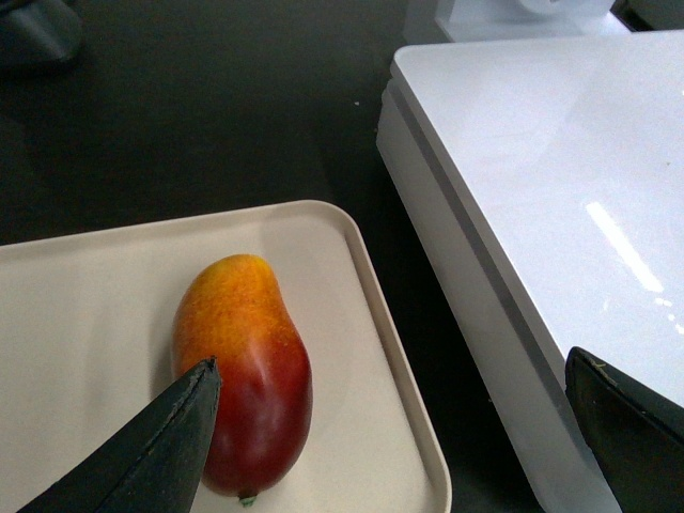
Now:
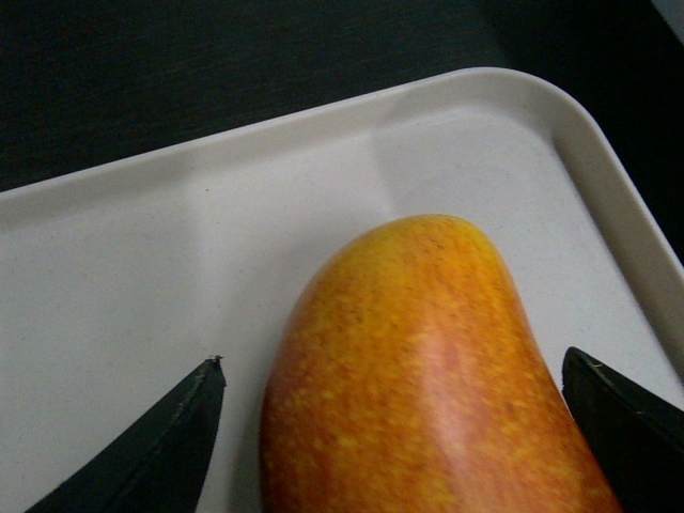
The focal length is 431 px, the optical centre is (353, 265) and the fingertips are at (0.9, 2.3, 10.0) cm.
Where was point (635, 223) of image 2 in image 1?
[368, 273]
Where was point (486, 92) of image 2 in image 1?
[315, 211]
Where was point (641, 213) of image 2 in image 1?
[370, 269]
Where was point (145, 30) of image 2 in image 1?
[156, 167]
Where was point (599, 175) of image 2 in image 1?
[358, 251]
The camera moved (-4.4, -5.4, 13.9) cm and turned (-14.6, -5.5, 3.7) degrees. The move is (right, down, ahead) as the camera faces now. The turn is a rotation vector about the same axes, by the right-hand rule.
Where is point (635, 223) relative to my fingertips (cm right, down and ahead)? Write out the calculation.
Match in image 1: (368, 273)
Lens distortion: small
With the camera's turn undone = (368, 273) rotated by (14.6, 5.5, -3.7) degrees = (408, 158)
Disparity in x = 408 - 635 = -227 px
Pixels from centre = 408 - 353 = 55 px
Depth = (focal length × move right - pixels from centre × move ahead) / disparity = (431 × (-4.4) - 55 × 13.9) / (-227) = (-1896.4 - 764.5) / (-227) = -2660.9 / (-227) = 11.7 cm
Right of the camera = (x - centre x) × depth / focal length = (635 - 353) × 11.7 / 431 = 7.7 cm
Down from the camera = (y - centre y) × depth / focal length = (223 - 265) × 11.7 / 431 = -1.1 cm
Offset = (right, down, depth) - fingertips = (7.7, -1.1, 11.7) - (0.9, 2.3, 10.0) = (6.8, -3.4, 1.7) cm
Would closing now pinch that exact spot? no
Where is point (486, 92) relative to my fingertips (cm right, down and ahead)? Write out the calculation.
Match in image 1: (315, 211)
Lens distortion: small
With the camera's turn undone = (315, 211) rotated by (14.6, 5.5, -3.7) degrees = (348, 95)
Disparity in x = 348 - 486 = -138 px
Pixels from centre = 348 - 353 = -5 px
Depth = (focal length × move right - pixels from centre × move ahead) / disparity = (431 × (-4.4) - (-5) × 13.9) / (-138) = (-1896.4 - (-69.5)) / (-138) = -1826.9 / (-138) = 13.2 cm
Right of the camera = (x - centre x) × depth / focal length = (486 - 353) × 13.2 / 431 = 4.1 cm
Down from the camera = (y - centre y) × depth / focal length = (92 - 265) × 13.2 / 431 = -5.3 cm
Offset = (right, down, depth) - fingertips = (4.1, -5.3, 13.2) - (0.9, 2.3, 10.0) = (3.2, -7.6, 3.2) cm
Would closing now pinch that exact spot? no
